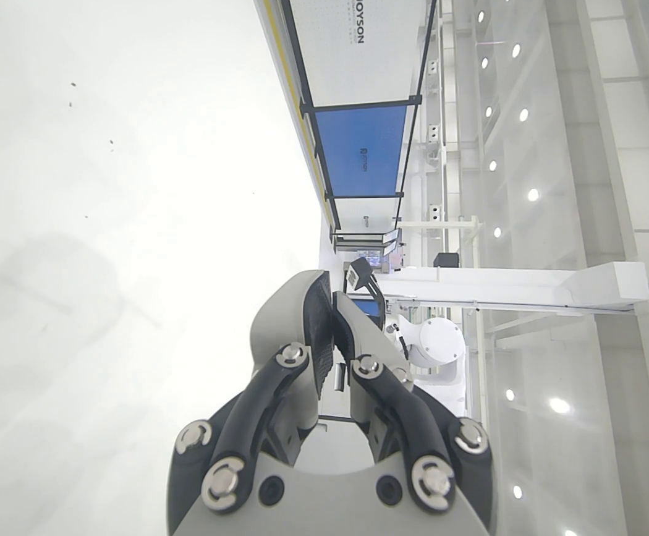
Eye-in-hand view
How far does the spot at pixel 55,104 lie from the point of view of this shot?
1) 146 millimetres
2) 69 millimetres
1)
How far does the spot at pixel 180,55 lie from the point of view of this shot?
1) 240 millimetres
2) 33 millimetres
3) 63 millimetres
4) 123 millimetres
1)
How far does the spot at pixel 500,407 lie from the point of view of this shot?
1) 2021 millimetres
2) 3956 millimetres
2)
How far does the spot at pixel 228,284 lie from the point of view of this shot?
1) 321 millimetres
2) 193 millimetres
1)
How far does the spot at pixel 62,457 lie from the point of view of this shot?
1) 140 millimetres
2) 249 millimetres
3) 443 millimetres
1)
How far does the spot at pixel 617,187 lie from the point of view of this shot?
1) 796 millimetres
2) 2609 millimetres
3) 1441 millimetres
2)
